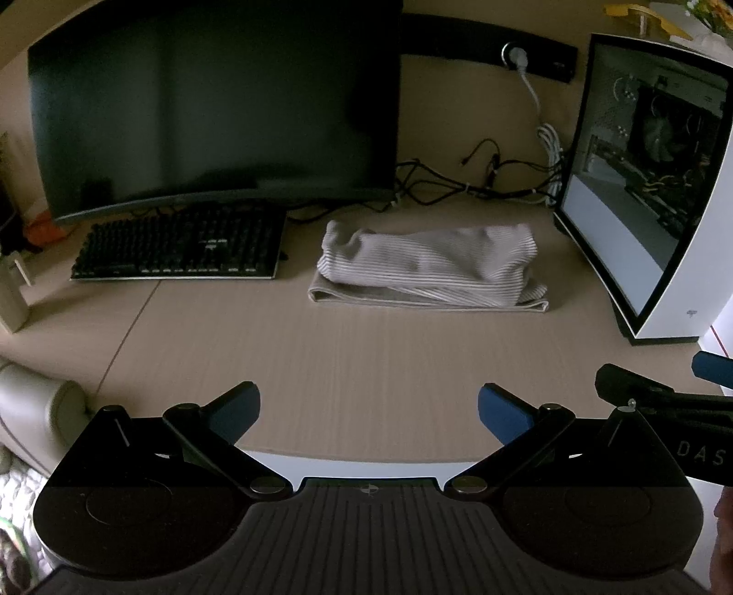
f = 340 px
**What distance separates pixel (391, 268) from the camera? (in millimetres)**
About 413 mm from the camera.

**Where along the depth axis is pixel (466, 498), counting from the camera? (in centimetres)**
That's 5.9 cm.

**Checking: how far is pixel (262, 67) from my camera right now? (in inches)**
Looks like 14.3 in.

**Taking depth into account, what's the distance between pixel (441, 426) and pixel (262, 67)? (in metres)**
Best guess: 0.482 m.

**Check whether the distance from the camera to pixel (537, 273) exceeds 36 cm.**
Yep

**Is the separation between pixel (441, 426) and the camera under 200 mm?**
Nope

